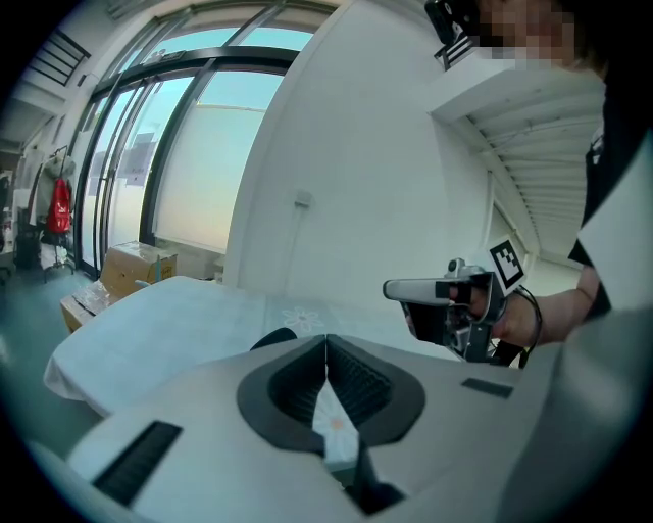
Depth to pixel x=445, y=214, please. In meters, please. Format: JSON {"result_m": 1.083}
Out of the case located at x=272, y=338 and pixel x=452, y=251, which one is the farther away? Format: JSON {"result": "pixel x=452, y=251"}
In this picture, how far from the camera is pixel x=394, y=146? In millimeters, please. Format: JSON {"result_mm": 893}
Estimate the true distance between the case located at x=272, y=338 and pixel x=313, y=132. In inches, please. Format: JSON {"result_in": 42.0}
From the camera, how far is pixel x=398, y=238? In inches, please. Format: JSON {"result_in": 40.0}
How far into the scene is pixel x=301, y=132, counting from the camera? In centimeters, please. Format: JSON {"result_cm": 76.0}
